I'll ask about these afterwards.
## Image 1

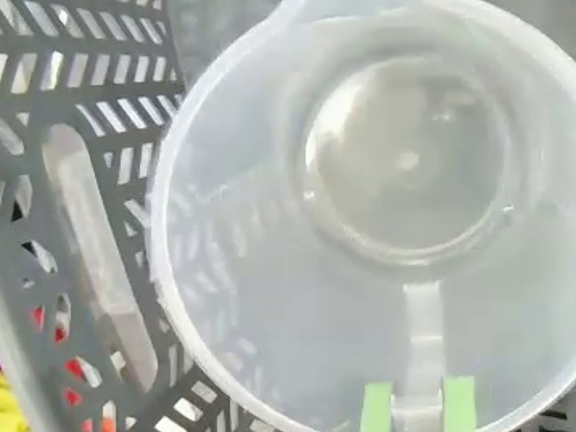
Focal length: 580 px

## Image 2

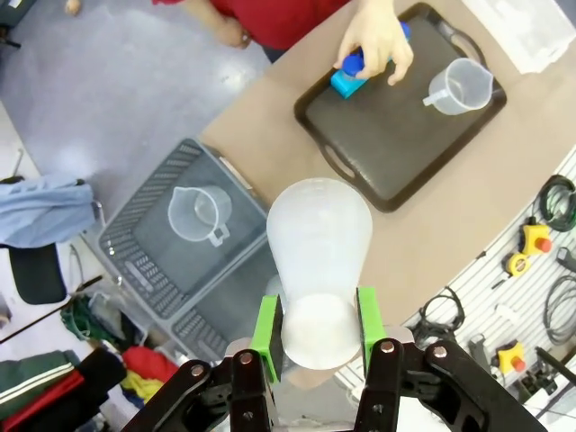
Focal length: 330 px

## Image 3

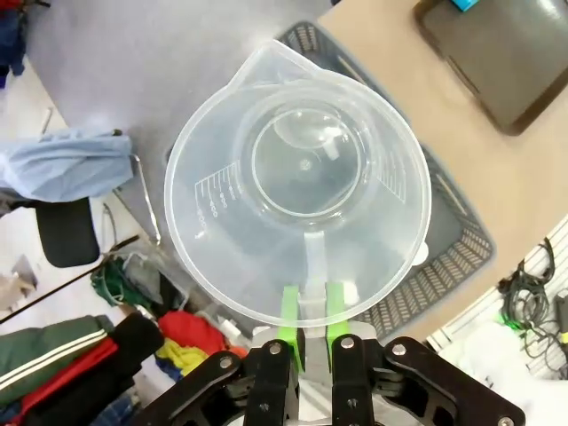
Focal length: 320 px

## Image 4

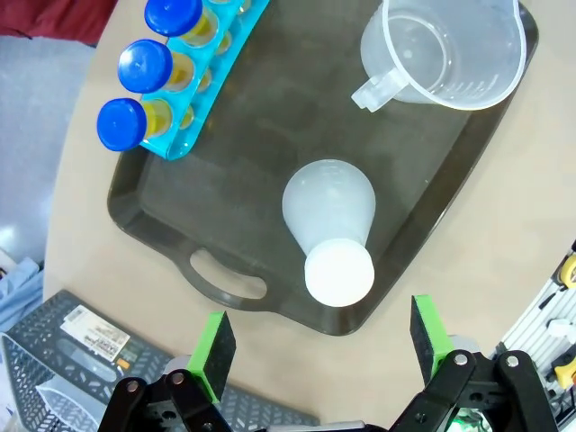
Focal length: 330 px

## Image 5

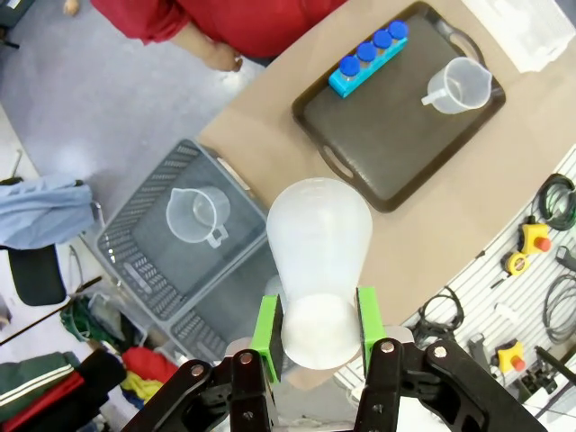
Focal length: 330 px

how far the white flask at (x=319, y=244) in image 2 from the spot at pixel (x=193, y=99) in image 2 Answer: 1565 mm
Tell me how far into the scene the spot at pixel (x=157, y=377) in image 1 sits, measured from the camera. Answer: 180 mm
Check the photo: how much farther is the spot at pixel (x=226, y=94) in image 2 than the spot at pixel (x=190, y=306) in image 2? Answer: 928 mm
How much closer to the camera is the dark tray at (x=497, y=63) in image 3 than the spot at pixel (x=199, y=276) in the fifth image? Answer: 248 mm
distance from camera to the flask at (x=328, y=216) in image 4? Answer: 205 mm
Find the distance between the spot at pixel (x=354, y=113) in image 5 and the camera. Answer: 614 mm
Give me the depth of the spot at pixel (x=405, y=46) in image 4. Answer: 246 mm
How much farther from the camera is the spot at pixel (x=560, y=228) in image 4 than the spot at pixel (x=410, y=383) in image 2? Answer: 203 mm
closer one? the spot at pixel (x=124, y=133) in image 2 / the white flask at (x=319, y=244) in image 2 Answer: the white flask at (x=319, y=244) in image 2
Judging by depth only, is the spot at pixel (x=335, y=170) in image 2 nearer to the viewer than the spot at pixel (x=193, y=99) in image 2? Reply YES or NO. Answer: YES
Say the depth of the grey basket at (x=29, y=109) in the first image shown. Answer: 151 mm
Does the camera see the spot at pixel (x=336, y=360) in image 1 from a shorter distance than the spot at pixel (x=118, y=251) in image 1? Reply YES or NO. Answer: YES
